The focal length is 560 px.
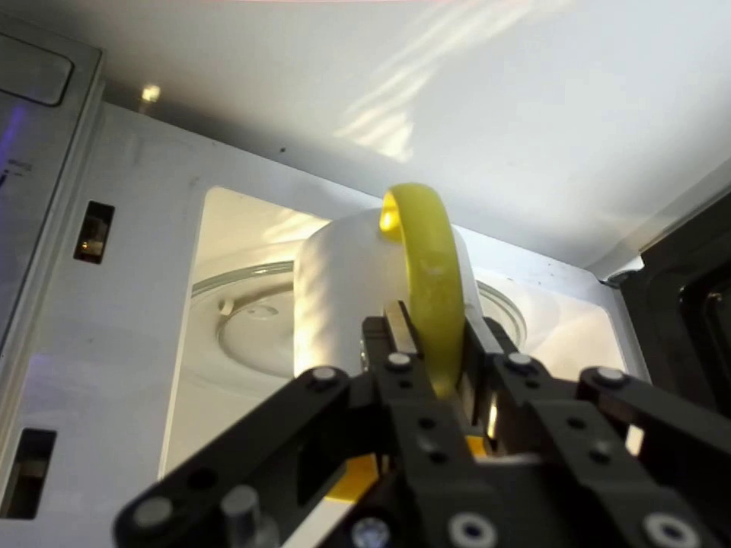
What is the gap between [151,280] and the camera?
0.21 metres

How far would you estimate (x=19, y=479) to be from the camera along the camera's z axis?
0.16m

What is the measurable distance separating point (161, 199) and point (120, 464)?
10.7 centimetres

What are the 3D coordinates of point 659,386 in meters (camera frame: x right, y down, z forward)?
(0.176, 0.067, 0.344)

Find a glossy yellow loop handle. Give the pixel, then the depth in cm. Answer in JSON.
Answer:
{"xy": [432, 275], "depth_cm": 15.9}

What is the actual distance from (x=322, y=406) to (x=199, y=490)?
30 millimetres

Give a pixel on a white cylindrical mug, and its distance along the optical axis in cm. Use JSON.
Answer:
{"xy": [349, 285], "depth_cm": 18.9}

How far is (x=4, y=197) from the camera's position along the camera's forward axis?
0.17 metres

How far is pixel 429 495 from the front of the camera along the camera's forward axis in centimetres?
8.2

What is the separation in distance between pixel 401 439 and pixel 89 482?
0.12 meters

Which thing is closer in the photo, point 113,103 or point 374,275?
point 374,275

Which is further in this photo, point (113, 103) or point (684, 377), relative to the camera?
point (684, 377)

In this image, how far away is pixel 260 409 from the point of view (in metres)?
0.11

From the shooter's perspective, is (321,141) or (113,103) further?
(321,141)

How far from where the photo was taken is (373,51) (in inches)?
9.58

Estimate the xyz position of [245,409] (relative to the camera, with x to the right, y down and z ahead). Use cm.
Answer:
(-10.6, 12.0, 48.7)

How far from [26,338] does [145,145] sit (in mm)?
106

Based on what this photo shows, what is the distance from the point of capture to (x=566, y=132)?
293mm

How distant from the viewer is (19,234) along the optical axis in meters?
0.16
